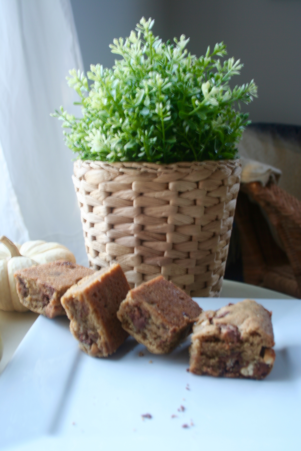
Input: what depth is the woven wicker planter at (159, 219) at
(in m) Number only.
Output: 0.348
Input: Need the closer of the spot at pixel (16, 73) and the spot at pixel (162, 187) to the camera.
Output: spot at pixel (162, 187)
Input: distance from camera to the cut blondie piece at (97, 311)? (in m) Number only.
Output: 0.307
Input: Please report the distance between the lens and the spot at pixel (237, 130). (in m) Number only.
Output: 0.356
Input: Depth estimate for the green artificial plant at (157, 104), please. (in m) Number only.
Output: 0.311
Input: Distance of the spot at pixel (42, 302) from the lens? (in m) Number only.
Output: 0.345
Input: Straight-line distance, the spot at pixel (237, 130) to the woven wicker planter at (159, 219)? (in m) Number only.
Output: 0.088
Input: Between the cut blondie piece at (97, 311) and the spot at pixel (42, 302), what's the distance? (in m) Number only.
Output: 0.058
